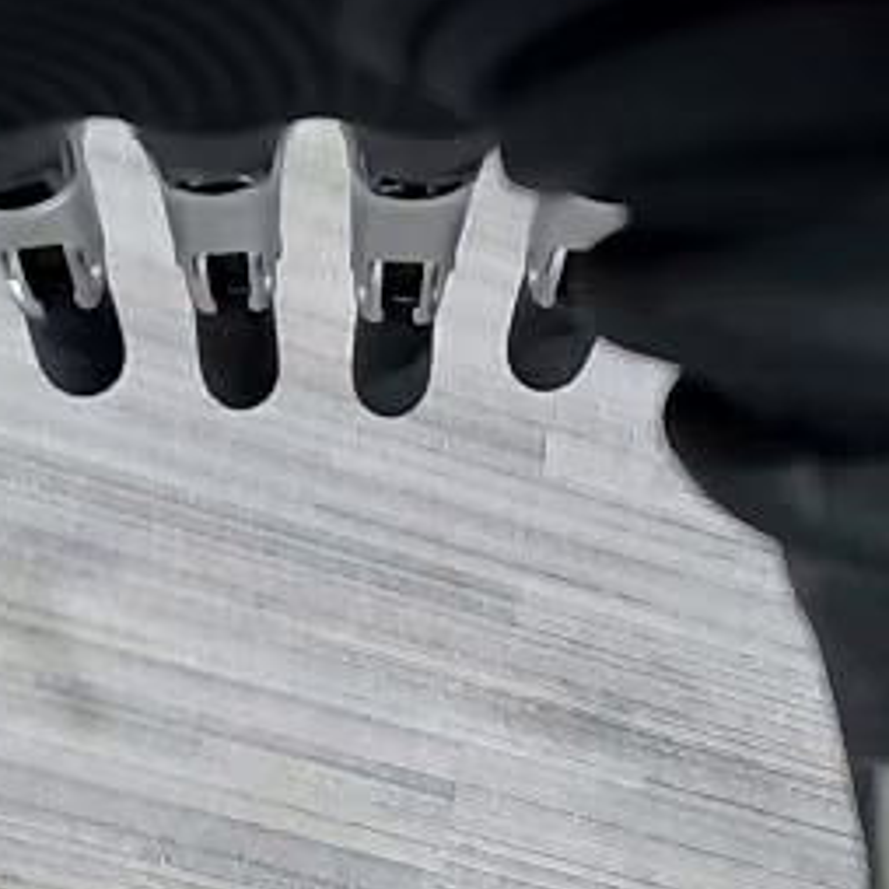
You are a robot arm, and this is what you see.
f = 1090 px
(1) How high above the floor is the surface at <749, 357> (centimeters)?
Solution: It's 60.3 cm up.
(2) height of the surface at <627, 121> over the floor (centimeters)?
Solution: Its height is 60.6 cm.
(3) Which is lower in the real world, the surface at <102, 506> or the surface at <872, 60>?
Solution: It's the surface at <102, 506>.
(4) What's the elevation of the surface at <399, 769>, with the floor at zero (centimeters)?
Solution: Its height is 0.0 cm.
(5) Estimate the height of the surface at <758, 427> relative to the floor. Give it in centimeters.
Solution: It's 60.1 cm up.
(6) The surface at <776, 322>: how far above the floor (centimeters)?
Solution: Its height is 60.5 cm.
